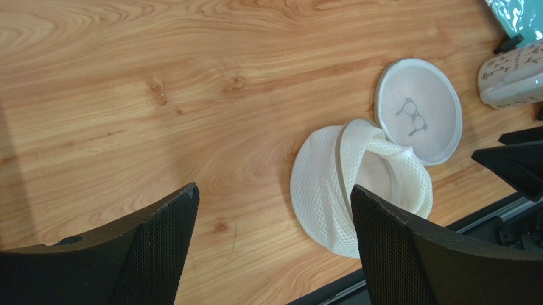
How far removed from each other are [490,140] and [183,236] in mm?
519

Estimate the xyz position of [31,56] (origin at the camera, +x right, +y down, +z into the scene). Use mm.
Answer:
(-249, -101, 279)

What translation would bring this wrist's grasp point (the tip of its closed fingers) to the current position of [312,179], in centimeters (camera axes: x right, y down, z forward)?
(4.2, 0.8, 15.7)

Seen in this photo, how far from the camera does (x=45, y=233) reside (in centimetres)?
27.0

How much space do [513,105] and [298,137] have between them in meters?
0.359

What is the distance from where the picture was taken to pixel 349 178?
28.0 cm

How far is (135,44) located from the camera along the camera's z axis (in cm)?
30.8

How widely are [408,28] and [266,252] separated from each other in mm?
392

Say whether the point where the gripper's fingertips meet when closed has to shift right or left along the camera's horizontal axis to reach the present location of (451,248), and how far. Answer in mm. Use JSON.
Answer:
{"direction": "right", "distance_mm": 43}

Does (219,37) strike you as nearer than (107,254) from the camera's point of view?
No

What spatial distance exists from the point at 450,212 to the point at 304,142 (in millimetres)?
259

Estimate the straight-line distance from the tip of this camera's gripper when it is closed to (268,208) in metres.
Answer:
0.192

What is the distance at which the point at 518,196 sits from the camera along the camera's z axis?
0.460 meters

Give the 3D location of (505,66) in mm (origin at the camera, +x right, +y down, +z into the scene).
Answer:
(344, -132, 407)

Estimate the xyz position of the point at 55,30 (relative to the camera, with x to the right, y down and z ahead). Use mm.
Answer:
(-232, -131, 287)

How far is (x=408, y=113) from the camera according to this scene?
408 millimetres

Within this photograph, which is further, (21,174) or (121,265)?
(21,174)

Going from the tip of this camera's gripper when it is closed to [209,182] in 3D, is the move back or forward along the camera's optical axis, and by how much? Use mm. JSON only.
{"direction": "forward", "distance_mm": 169}

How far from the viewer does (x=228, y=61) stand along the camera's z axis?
1.105ft

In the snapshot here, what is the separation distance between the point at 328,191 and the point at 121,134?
0.229 meters

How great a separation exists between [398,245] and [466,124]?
44.6 centimetres

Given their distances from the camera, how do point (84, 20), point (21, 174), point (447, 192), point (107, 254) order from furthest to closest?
point (447, 192), point (84, 20), point (21, 174), point (107, 254)

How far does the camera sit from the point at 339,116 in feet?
1.227

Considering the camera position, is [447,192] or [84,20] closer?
[84,20]

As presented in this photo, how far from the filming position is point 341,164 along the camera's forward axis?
281 mm

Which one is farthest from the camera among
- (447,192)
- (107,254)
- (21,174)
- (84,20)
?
(447,192)

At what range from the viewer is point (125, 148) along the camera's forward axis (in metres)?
0.296
